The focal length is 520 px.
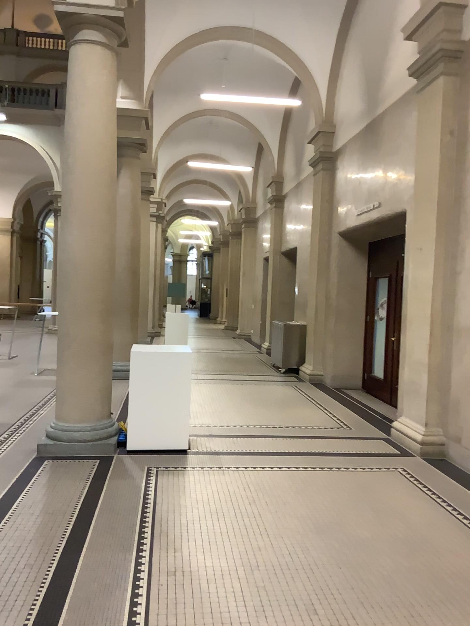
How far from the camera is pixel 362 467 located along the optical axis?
4879 millimetres

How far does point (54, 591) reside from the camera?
8.85ft

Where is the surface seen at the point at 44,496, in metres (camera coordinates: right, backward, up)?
(-1.41, -3.88, -1.42)

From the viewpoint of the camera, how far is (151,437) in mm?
4824

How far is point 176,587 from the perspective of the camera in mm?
2801

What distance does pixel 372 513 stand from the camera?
3.85m

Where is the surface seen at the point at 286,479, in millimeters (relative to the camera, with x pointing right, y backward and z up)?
(448, -4465, -1484)

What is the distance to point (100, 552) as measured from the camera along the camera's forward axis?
10.2ft

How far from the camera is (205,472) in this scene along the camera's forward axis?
4.53 m

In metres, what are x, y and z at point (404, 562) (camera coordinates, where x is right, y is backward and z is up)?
(1.03, -3.16, -1.55)

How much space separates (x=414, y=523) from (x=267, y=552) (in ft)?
3.96

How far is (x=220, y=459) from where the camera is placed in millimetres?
4840

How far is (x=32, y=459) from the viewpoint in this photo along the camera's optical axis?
15.1ft

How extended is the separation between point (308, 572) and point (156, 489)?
4.96ft
